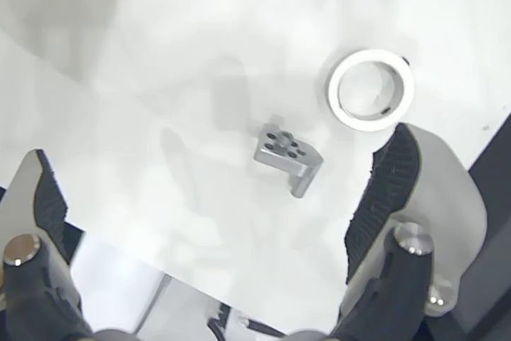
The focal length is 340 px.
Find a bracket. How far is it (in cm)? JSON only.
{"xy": [289, 161], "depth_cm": 20.3}
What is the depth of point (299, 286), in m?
0.253
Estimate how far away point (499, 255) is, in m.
0.459
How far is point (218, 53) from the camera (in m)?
0.220
